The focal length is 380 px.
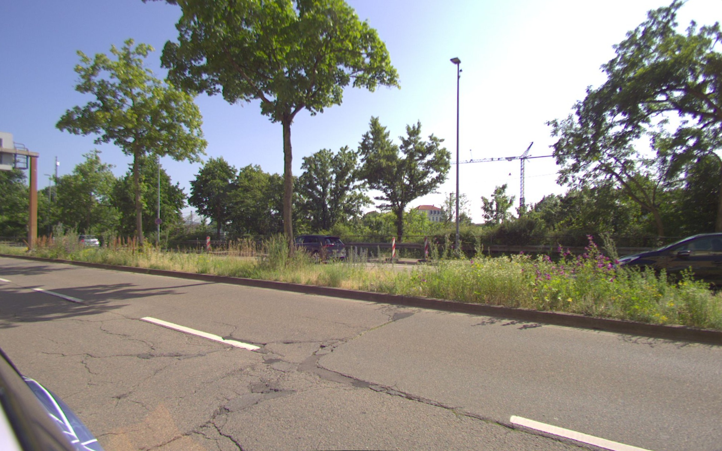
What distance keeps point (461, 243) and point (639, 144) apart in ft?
30.5

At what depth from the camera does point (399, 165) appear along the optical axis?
812 inches

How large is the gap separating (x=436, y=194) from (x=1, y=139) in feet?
87.1

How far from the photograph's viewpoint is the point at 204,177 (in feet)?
112

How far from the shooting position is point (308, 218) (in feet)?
96.4

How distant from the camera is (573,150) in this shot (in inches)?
788

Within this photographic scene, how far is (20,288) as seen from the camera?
10991 millimetres

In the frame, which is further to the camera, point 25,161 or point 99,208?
point 99,208

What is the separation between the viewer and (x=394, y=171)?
2037cm

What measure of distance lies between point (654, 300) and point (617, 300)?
1.27 meters

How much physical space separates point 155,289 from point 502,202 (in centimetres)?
2017

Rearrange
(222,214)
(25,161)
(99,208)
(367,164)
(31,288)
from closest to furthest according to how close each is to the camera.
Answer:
(31,288) < (367,164) < (25,161) < (222,214) < (99,208)

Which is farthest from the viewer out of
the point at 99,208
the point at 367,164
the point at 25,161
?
the point at 99,208

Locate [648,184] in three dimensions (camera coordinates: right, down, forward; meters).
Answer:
(14.30, -1.88, 18.30)

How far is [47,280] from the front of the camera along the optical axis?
1297 cm

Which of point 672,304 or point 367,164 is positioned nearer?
point 672,304

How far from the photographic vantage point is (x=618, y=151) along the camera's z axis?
670 inches

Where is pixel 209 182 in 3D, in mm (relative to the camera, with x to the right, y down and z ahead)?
(-13253, -3648, 34005)

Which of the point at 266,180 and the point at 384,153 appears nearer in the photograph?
the point at 384,153

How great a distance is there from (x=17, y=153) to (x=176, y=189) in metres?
21.7

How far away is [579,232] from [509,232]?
3.84 meters

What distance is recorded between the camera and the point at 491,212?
2353 cm

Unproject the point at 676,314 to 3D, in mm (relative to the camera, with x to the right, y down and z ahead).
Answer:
(4289, 1177, 5008)
